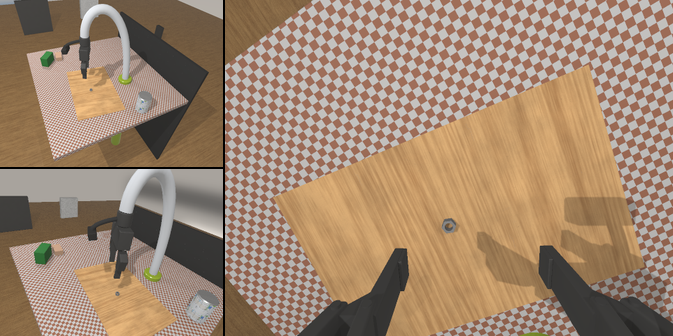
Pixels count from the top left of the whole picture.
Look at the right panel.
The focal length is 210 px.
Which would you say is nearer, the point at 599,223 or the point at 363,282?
the point at 599,223

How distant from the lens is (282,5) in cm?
97.8

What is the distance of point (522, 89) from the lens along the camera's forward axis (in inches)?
9.66

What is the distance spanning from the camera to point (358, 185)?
0.889 ft

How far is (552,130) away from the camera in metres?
0.251

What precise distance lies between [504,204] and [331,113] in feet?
0.789

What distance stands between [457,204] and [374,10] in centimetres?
24.2

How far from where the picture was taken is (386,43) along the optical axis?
24.1cm

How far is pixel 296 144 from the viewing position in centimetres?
26.5

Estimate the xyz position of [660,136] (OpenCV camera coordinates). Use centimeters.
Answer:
(24.9, -3.7, 25.0)

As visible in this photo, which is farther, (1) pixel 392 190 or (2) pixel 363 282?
(2) pixel 363 282

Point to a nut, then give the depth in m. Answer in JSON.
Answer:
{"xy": [447, 229], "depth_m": 0.273}

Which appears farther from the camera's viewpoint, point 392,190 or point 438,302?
point 438,302

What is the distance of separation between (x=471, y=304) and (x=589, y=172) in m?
0.236

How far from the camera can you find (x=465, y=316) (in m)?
0.303

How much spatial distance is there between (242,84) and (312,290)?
28.4 cm

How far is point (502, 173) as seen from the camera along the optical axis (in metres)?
0.262

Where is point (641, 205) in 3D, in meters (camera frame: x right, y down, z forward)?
(0.242, 0.047, 0.267)
